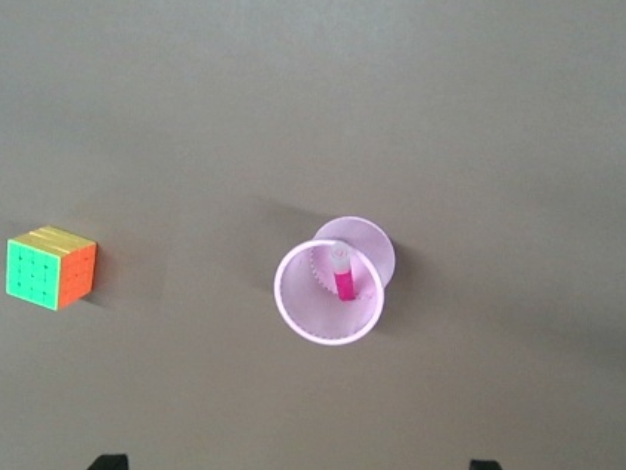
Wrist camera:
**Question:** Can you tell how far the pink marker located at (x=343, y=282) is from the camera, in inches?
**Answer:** 19.6 inches

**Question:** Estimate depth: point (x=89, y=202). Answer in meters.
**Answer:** 0.611 meters

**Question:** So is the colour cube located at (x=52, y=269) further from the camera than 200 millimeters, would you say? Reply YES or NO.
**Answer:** YES

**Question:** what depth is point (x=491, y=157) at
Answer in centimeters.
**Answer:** 49.6 centimeters

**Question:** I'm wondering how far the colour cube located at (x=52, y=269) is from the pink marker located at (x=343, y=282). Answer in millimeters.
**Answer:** 290 millimeters

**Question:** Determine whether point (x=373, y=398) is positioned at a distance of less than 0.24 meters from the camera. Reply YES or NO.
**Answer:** NO

